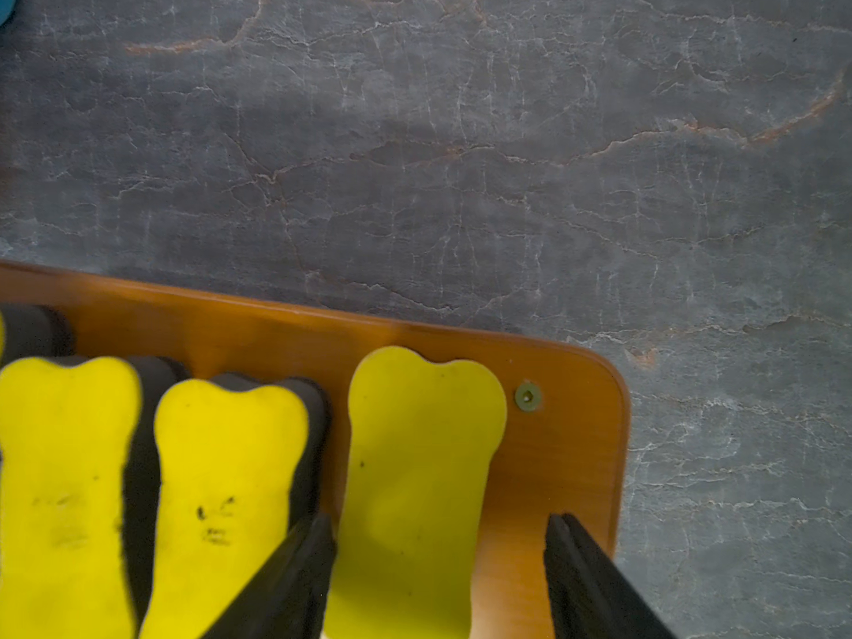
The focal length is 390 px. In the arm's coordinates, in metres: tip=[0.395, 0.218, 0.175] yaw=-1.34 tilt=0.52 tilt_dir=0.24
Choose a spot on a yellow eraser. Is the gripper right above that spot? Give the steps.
Yellow eraser: pixel (418, 449)
Spot straight below the gripper: (436, 541)
Error right in the image ≈ -0.005 m
Error up in the image ≈ 0.021 m
Image right, in the arm's axes = (cos(yaw), sin(yaw)) = (cos(-1.34), sin(-1.34)) = (0.229, -0.973)
Image up, in the arm's axes = (-sin(yaw), cos(yaw)) = (0.973, 0.229)
Move = error right × image right + error up × image up = -0.005 × (0.229, -0.973) + 0.021 × (0.973, 0.229) = (0.019, 0.010) m
Goal = tip + move = (0.395, 0.218) + (0.019, 0.010) = (0.414, 0.228) m
Length of the move = √(0.019² + 0.010²) = 0.021 m
Lined up (within 0.02 m)? 0.021 ≥ 0.02, so no
